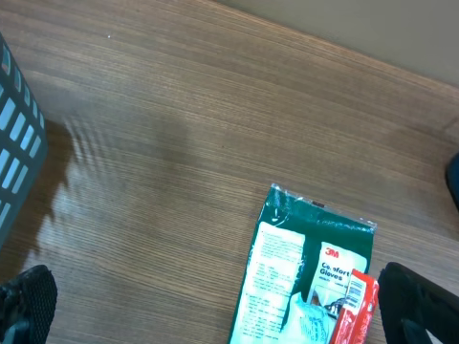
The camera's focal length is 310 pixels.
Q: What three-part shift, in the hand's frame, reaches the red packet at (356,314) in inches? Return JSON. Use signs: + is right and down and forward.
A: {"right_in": 5.8, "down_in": 8.0, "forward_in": 6.1}
